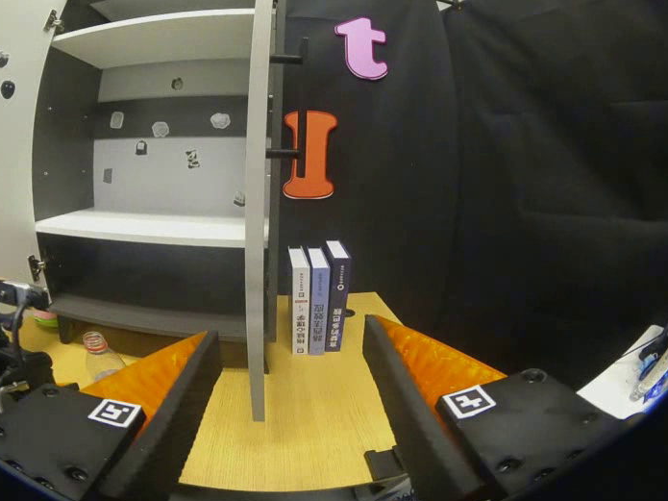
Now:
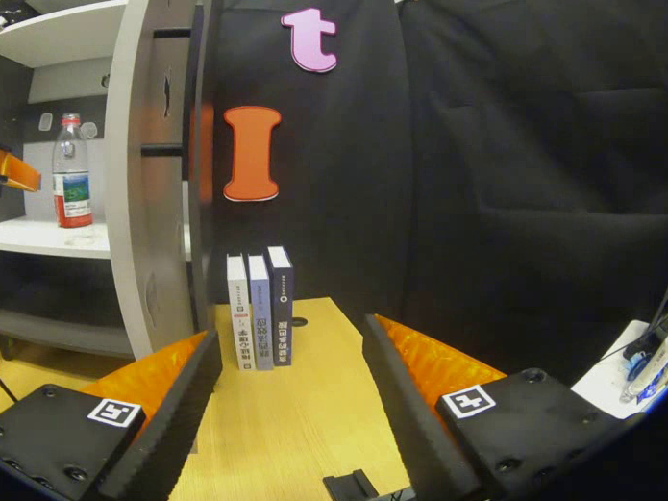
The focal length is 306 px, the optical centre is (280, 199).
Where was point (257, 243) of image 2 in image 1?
[316, 237]
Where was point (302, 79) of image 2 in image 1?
[355, 85]
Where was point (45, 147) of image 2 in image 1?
[116, 143]
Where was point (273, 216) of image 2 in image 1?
[331, 213]
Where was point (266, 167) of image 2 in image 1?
[323, 168]
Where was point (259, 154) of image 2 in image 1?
[317, 155]
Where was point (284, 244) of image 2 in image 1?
[340, 239]
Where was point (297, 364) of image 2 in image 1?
[344, 350]
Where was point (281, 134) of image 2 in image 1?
[336, 137]
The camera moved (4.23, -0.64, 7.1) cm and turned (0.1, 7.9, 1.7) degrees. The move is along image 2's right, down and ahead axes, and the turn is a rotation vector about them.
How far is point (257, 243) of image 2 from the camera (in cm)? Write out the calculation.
Same point in image 1: (316, 237)
Lens distortion: too large to triangulate
Depth ≈ 90.5 cm
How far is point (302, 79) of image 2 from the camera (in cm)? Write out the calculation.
Same point in image 1: (355, 85)
Lens distortion: too large to triangulate
Depth ≈ 88.4 cm
